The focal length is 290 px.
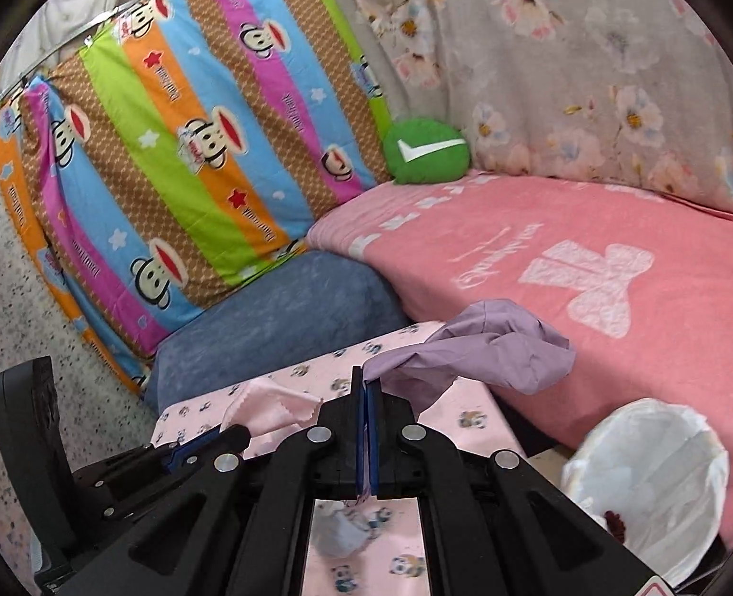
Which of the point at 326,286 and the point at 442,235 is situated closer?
the point at 442,235

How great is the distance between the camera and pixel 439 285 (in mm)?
549

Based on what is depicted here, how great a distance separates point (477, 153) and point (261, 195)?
2.697 feet

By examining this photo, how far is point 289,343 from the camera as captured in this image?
0.69 meters

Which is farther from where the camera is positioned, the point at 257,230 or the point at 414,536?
the point at 257,230

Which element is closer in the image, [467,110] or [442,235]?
[442,235]

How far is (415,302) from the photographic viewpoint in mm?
666

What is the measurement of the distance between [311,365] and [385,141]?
0.97 meters

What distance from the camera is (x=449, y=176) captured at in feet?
3.46

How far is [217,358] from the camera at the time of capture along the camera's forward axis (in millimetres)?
647

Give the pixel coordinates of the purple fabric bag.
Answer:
(502,352)

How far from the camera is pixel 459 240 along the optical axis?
2.100 ft

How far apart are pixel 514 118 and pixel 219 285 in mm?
1147

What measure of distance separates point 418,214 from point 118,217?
3.017 feet

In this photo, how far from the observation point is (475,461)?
0.07 metres

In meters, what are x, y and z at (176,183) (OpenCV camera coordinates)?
(-0.563, -0.345, 0.701)

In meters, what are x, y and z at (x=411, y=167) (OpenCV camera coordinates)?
(0.177, -0.518, 1.083)

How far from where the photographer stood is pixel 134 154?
58.5 cm
